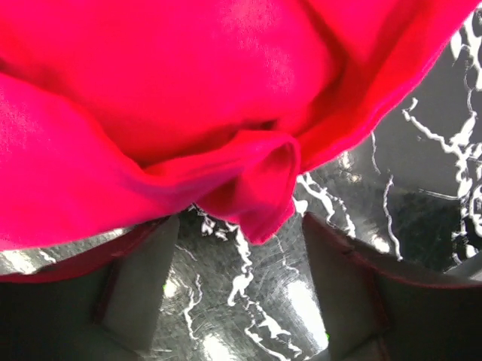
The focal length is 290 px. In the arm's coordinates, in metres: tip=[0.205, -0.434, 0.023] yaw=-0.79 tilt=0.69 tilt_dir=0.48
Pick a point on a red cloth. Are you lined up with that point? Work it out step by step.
Red cloth: at (146, 108)
Spot straight below the gripper: (238, 221)
Gap right in the picture: about -0.041 m
Gap up in the picture: about 0.054 m
Picture right, in the arm's axes = (cos(yaw), sin(yaw)) = (cos(-0.79), sin(-0.79)) = (0.704, -0.710)
Picture up, in the arm's axes = (-sin(yaw), cos(yaw)) = (0.710, 0.704)
Move = gap right * picture right + gap up * picture up = -0.041 * (0.704, -0.710) + 0.054 * (0.710, 0.704) = (0.009, 0.067) m
New position = tip + move = (0.205, -0.434) + (0.009, 0.067) = (0.214, -0.367) m
Distance to move = sqrt(0.009^2 + 0.067^2) = 0.068 m
Lined up (within 0.02 m)? 0.068 >= 0.02, so no
